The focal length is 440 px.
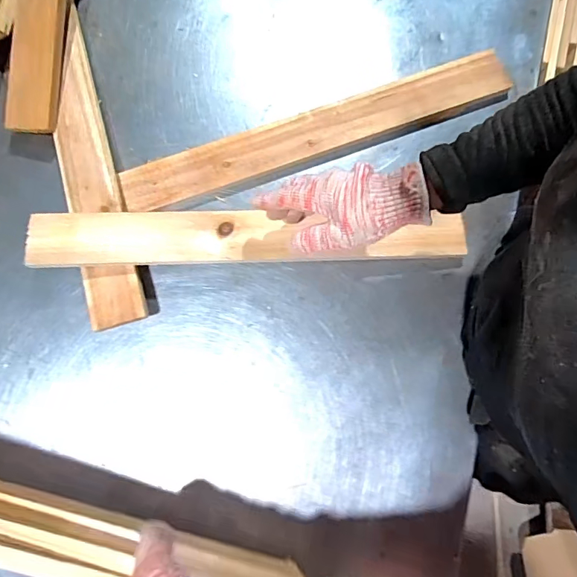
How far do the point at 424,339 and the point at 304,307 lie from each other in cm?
14.5

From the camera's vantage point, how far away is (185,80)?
555 mm

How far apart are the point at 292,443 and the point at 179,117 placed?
1.384 feet

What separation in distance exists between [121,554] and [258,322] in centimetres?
25.5

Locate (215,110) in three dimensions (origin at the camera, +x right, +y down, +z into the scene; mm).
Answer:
(-95, -231, 550)

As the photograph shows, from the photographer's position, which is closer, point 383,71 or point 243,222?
point 243,222

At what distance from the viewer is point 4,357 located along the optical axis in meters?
0.500

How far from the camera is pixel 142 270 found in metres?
0.505

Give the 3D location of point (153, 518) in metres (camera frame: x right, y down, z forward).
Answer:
(-0.141, 0.239, 0.472)

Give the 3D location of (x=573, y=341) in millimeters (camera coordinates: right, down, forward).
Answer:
(125, 23, 197)

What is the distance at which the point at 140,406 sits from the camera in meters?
0.517

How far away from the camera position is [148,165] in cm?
52.1

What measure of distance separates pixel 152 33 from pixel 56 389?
18.43 inches

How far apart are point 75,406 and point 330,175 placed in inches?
15.15

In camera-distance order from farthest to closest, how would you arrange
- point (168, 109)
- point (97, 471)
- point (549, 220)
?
point (168, 109)
point (97, 471)
point (549, 220)

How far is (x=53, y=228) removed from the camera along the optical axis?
46.7 cm

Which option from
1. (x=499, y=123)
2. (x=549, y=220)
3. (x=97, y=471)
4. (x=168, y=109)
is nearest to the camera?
(x=549, y=220)

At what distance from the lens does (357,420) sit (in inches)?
19.98

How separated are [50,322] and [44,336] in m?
0.017

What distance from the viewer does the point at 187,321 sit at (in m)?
0.519

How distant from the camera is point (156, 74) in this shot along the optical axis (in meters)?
0.551

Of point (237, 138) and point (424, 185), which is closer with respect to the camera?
point (424, 185)

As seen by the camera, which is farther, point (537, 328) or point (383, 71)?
point (383, 71)
